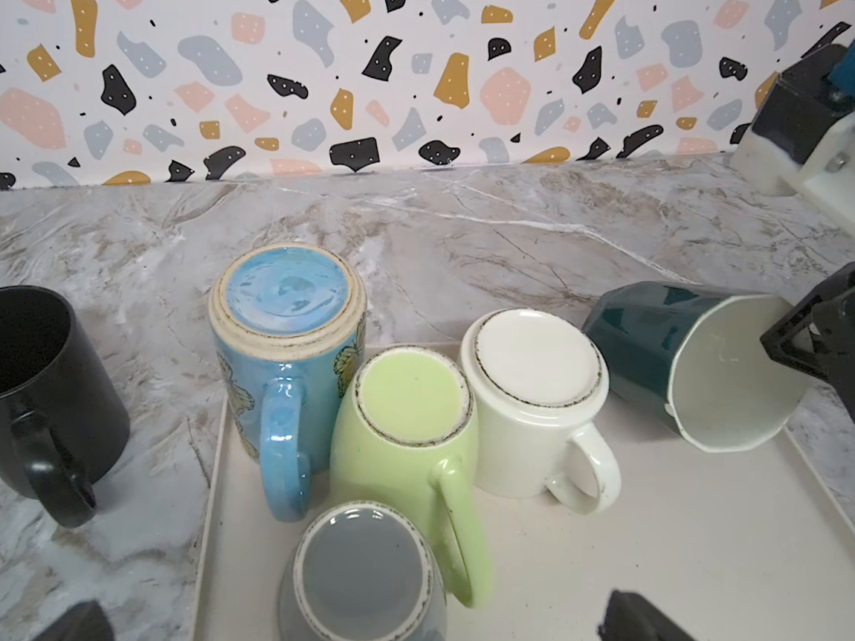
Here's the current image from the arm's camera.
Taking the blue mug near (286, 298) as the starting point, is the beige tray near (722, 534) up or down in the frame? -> down
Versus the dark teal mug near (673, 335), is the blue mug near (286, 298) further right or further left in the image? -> left
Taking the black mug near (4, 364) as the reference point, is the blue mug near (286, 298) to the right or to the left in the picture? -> right
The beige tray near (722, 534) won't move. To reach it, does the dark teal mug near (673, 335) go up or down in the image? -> down
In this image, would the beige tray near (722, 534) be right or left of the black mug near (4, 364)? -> right
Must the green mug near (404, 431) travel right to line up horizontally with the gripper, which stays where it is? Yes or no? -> No.
